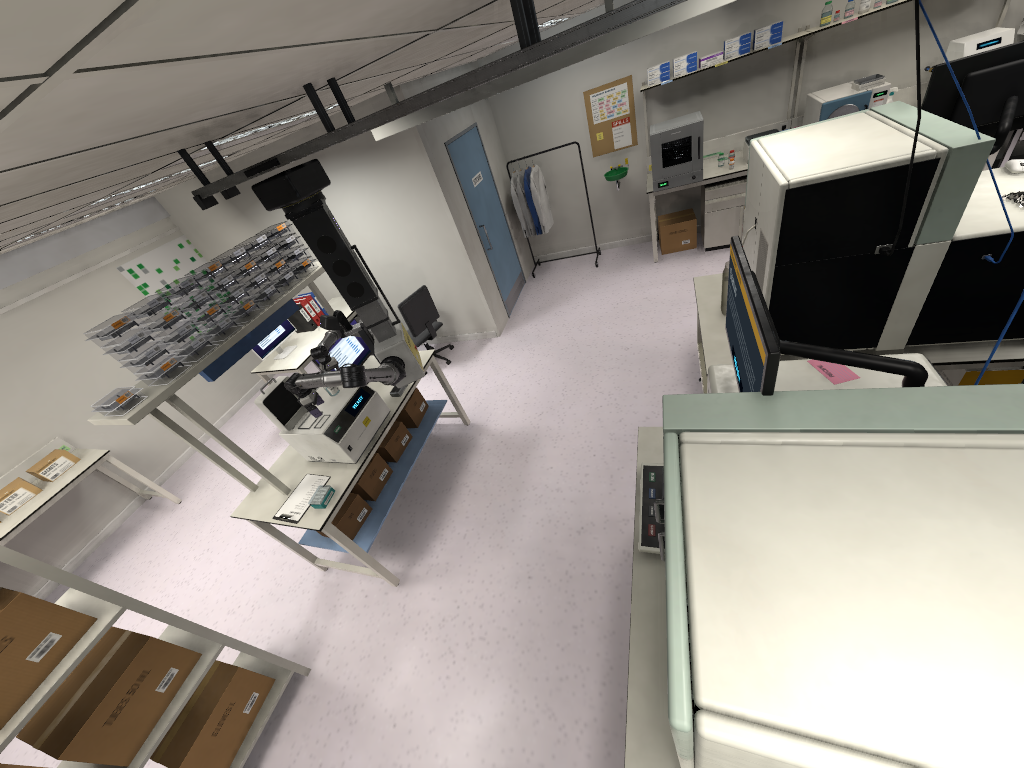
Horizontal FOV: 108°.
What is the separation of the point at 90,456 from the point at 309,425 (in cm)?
323.4

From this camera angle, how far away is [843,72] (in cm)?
375.8

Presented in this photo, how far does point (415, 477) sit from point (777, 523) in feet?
10.22

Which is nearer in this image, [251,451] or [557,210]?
[251,451]

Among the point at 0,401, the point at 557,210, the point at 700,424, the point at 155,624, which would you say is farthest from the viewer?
the point at 557,210

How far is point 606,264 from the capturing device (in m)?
5.25

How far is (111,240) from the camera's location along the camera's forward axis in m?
4.24

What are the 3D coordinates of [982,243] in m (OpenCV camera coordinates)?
(1.856, -0.554, 1.476)

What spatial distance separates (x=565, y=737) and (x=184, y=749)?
1.90 meters

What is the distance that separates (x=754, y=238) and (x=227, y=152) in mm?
3567

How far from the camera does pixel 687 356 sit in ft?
11.30

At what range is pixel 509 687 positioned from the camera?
2.02m

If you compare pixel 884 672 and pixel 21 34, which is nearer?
pixel 21 34

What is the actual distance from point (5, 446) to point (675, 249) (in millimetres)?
7436

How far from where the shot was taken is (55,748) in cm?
150.4

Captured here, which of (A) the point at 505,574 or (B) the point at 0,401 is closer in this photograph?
(A) the point at 505,574

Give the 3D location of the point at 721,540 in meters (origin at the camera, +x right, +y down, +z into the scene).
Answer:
(0.349, 0.261, 0.624)

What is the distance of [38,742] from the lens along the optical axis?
1.54m

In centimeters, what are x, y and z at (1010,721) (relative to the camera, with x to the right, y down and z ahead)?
(54.1, 36.7, 40.6)

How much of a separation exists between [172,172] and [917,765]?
3860mm

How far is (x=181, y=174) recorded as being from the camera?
2.99m

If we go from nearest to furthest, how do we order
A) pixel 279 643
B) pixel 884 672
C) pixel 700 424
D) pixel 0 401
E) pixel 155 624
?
pixel 884 672, pixel 700 424, pixel 279 643, pixel 155 624, pixel 0 401

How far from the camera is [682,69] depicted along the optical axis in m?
3.86
